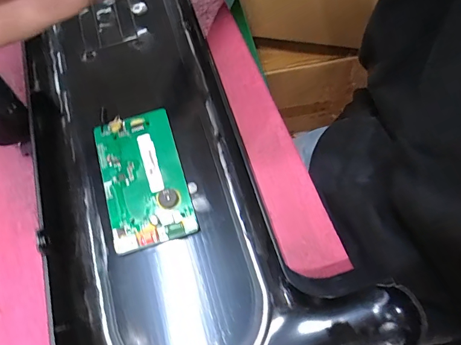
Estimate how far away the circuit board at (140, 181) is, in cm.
29.0
